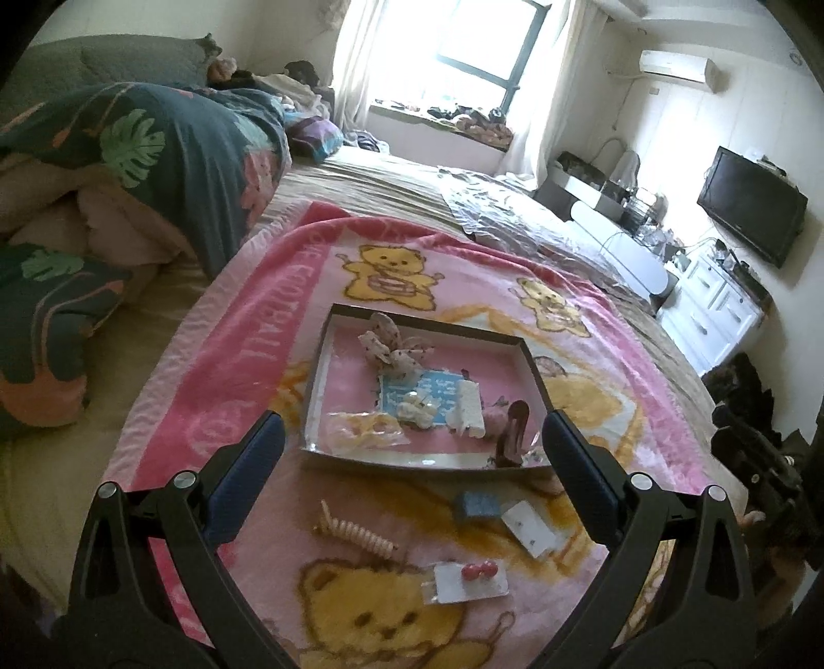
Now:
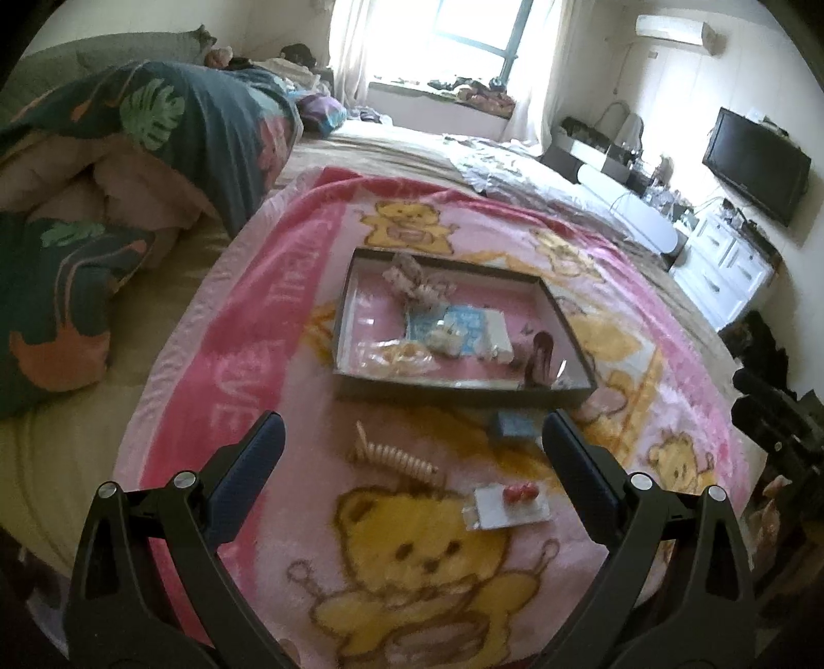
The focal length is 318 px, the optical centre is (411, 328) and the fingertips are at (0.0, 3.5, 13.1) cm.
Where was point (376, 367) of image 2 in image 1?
[344, 440]
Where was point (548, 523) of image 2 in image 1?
[505, 597]
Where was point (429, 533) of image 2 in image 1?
[388, 604]
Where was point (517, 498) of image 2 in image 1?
[476, 576]
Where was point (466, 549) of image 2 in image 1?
[422, 620]
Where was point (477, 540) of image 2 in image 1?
[434, 612]
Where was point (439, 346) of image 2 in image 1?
[410, 418]
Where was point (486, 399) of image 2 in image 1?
[454, 475]
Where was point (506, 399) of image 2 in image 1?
[474, 476]
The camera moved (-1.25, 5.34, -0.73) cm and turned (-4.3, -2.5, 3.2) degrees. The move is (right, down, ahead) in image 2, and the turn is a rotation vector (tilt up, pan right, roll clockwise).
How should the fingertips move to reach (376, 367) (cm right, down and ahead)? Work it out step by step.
In image 1: (344, 440)
Lens distortion: too large to triangulate
Estimated depth ≈ 32.3 cm
Right of the camera = (x - centre x) * depth / focal length = (376 - 411) * 32.3 / 318 = -3.6 cm
Down from the camera = (y - centre y) * depth / focal length = (367 - 328) * 32.3 / 318 = 4.0 cm
Offset = (right, down, depth) - fingertips = (-3.6, 4.0, 32.3) - (0.0, 3.5, 13.1) = (-3.6, 0.5, 19.2) cm
Between the fingers? no
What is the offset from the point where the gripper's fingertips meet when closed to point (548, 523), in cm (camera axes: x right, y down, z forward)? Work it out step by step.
In image 1: (505, 597)
Lens distortion: too large to triangulate
Estimated depth ≈ 22.8 cm
Right of the camera ≈ 12.4 cm
Down from the camera ≈ 17.6 cm
Offset = (right, down, depth) - fingertips = (12.4, 17.6, 22.8) - (0.0, 3.5, 13.1) = (12.4, 14.1, 9.7) cm
Between the fingers? no
